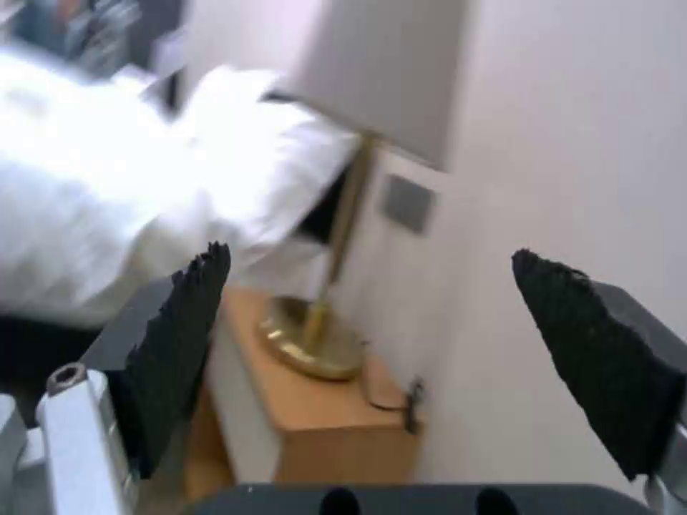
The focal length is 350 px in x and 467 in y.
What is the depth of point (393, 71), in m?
0.539
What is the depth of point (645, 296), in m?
0.521
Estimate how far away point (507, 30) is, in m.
0.768
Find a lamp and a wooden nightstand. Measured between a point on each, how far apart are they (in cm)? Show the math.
Lamp: pixel (378, 69), depth ≈ 53.8 cm
Wooden nightstand: pixel (292, 428), depth ≈ 51.8 cm
Gap in the image plane ≈ 43.0 cm
Depth gap = 53.8 - 51.8 = 2.0 cm
Total distance = √(gap in the image plane² + depth gap²) = √(43.0² + 2.0²) = 43.0 cm
